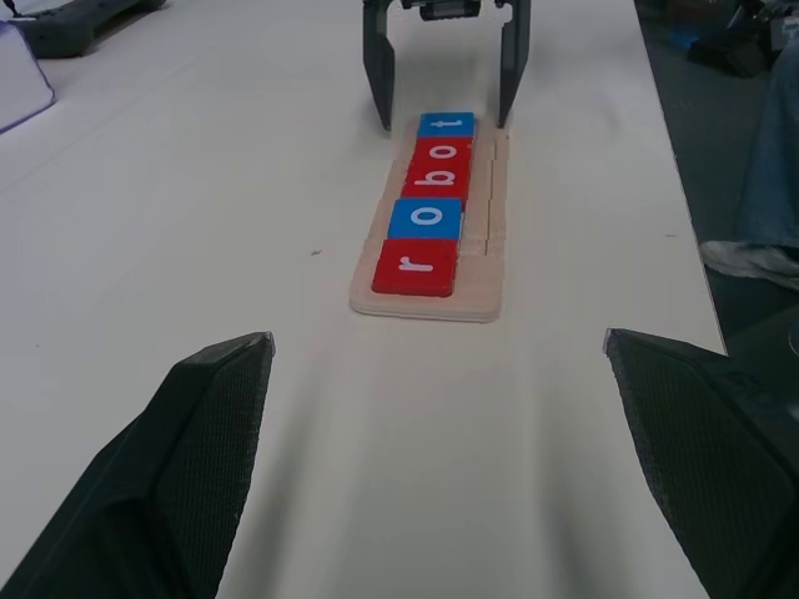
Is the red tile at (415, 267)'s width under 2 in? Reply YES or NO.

YES

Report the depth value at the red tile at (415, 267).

19.6 cm

